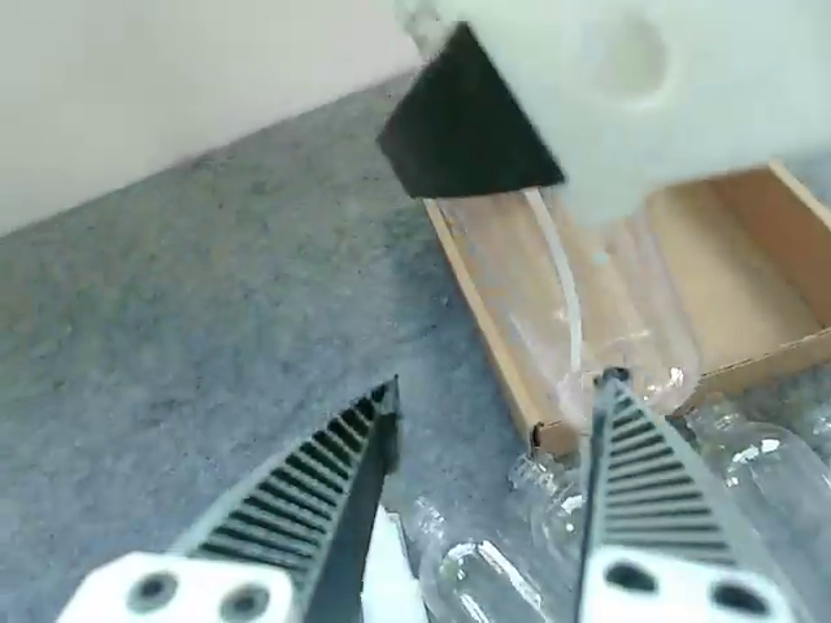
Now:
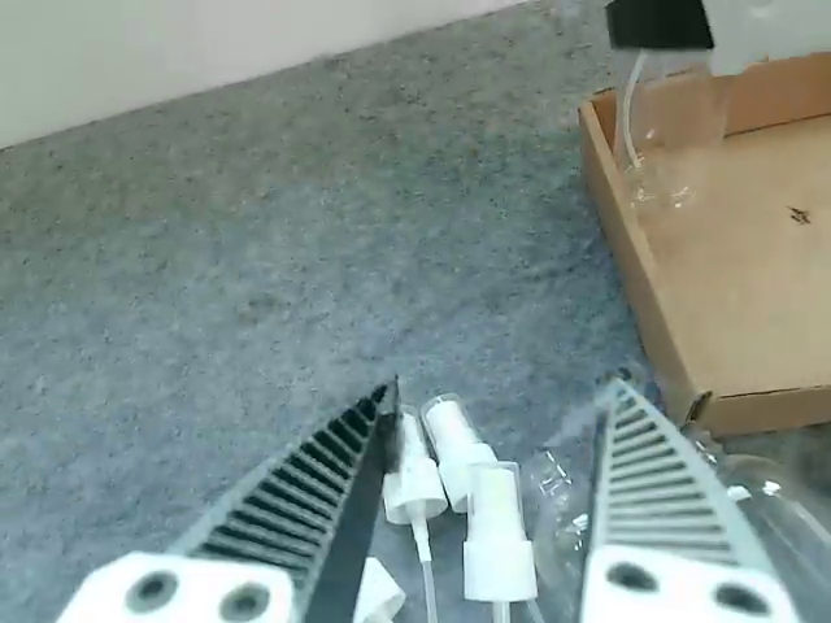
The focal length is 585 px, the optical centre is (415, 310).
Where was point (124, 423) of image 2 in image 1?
[39, 546]
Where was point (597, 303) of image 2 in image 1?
[458, 355]
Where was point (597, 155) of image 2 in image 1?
[435, 228]
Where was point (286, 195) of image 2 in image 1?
[171, 295]
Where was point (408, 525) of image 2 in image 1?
hidden
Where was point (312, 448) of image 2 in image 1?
on the gripper
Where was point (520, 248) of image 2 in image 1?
[388, 314]
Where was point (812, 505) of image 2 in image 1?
hidden
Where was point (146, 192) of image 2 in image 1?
[34, 313]
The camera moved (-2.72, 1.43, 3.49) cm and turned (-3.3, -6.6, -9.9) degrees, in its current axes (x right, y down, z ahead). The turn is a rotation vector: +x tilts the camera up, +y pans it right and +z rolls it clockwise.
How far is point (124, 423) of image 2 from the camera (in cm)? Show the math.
Same point in image 1: (39, 546)
Lens distortion: small
With the camera's turn undone = (39, 546) rotated by (3.3, 6.6, 9.9) degrees = (105, 437)
Parallax in x = 105 - 124 = -19 px
Pixels from centre = 105 - 415 = -310 px
Depth = (focal length * move right - pixels from centre * move ahead) / parallax = (585 * (-2.72) - (-310) * 3.49) / (-19) = (-1591.2 - (-1081.9)) / (-19) = -509.3 / (-19) = 26.8 cm
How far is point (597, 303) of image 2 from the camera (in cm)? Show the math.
Same point in image 1: (458, 355)
Lens distortion: small
With the camera's turn undone = (458, 355) rotated by (3.3, 6.6, 9.9) degrees = (520, 334)
Parallax in x = 520 - 597 = -77 px
Pixels from centre = 520 - 415 = 105 px
Depth = (focal length * move right - pixels from centre * move ahead) / parallax = (585 * (-2.72) - 105 * 3.49) / (-77) = (-1591.2 - 366.45) / (-77) = -1957.65 / (-77) = 25.4 cm
